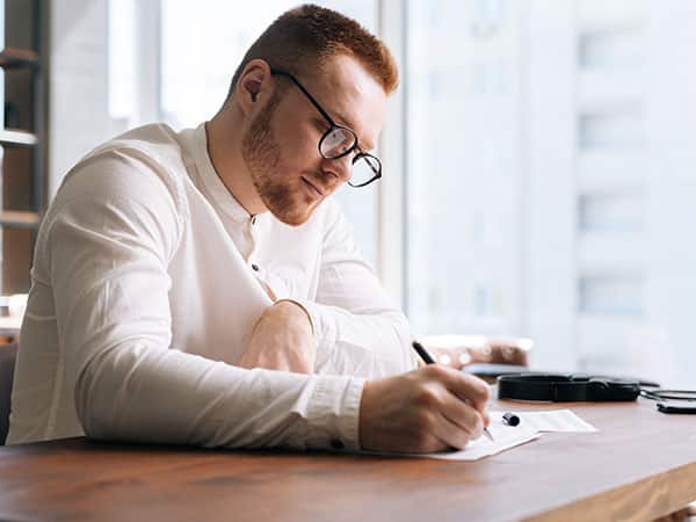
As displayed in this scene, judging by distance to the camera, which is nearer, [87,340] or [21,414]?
[87,340]

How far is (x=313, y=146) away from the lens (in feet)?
5.39

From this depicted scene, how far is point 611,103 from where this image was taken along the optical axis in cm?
484

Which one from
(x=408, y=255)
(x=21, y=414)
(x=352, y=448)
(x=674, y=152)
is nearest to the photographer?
(x=352, y=448)

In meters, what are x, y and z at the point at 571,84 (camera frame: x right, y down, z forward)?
(1.06, -0.84, 4.97)

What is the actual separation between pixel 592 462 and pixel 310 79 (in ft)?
2.56

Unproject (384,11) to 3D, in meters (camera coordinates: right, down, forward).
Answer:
(0.20, -1.35, 5.66)

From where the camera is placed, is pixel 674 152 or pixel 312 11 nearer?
pixel 312 11

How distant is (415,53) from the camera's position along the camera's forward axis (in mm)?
5612

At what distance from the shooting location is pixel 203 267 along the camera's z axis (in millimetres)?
1585

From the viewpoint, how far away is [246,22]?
5.89 m

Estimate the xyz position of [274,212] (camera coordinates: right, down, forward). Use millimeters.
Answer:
(-122, -80, 1736)

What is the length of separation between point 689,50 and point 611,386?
321 cm

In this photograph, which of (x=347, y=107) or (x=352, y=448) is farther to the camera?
(x=347, y=107)

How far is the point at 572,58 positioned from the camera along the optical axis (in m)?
4.99

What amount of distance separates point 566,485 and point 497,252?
4329 millimetres

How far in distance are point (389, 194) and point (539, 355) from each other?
1232 mm

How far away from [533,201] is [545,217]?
0.36ft

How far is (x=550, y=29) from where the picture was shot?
5.06 metres

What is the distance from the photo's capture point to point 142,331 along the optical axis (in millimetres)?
1259

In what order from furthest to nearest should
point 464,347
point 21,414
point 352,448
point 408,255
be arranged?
point 408,255 > point 464,347 > point 21,414 > point 352,448

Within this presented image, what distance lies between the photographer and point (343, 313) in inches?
67.6

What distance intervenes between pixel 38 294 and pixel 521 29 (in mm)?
4039
